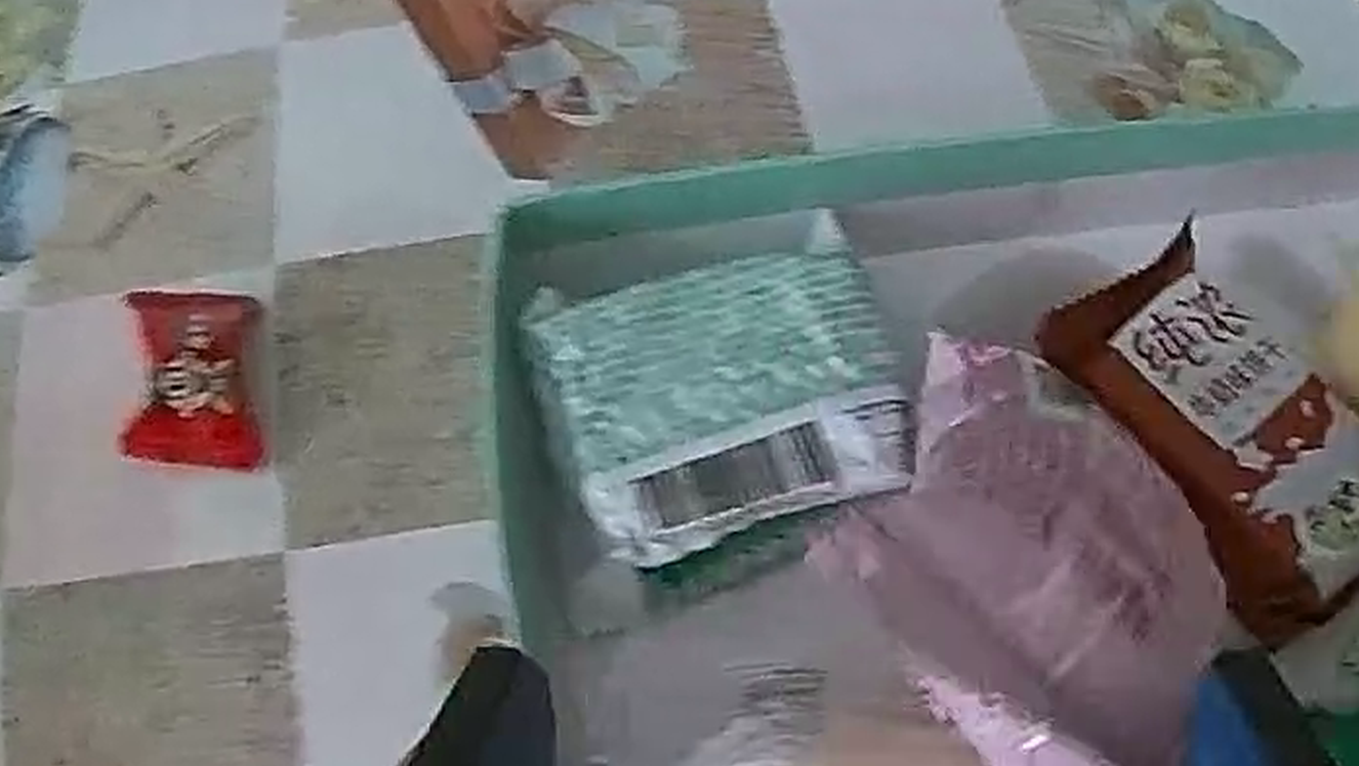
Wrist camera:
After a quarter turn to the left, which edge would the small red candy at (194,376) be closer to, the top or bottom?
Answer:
bottom
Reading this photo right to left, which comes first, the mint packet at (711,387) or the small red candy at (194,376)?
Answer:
the mint packet
